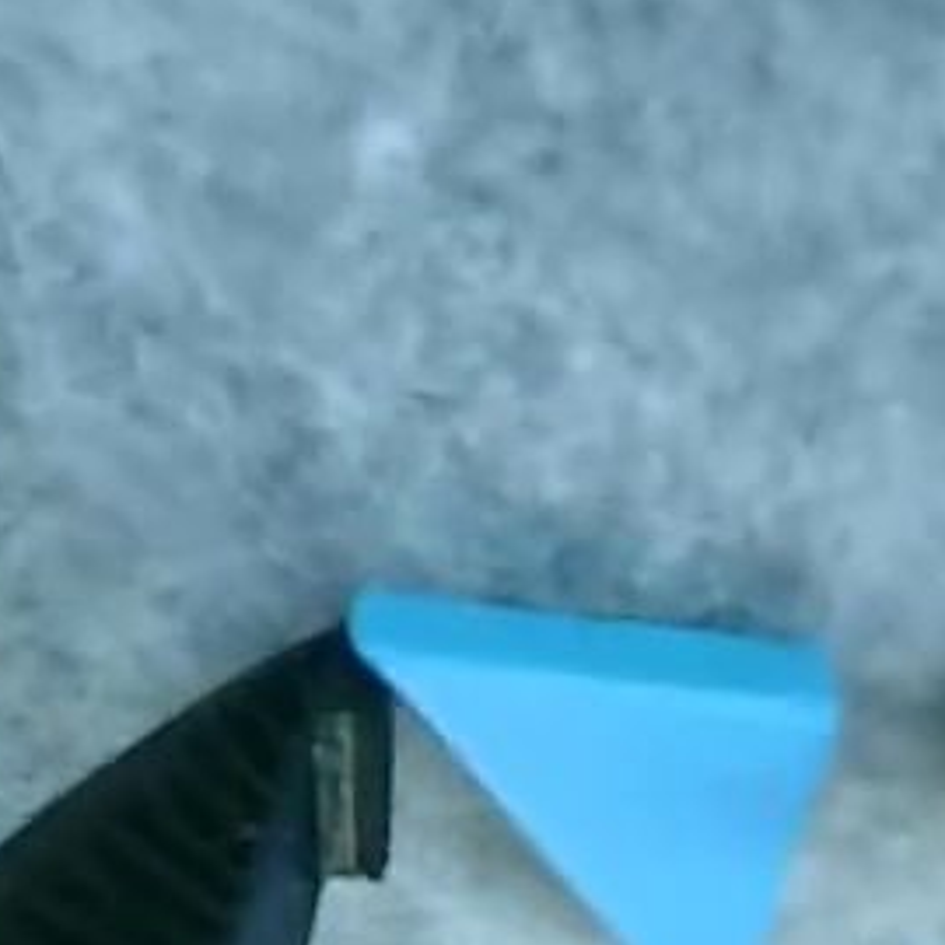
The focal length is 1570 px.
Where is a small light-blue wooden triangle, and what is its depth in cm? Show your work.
Pixel: (638, 761)
Edge pixels: (525, 836), (749, 635)
Size in pixels = sqrt((749 - 525)^2 + (836 - 635)^2) = 301 px
Actual size: about 2.2 cm
Distance from the camera = focal length * actual size / size in pixels = 1570 * 2.2 / 301 = 11.5 cm
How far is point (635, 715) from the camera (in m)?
0.11
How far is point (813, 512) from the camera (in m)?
0.11
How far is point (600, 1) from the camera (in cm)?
9.2
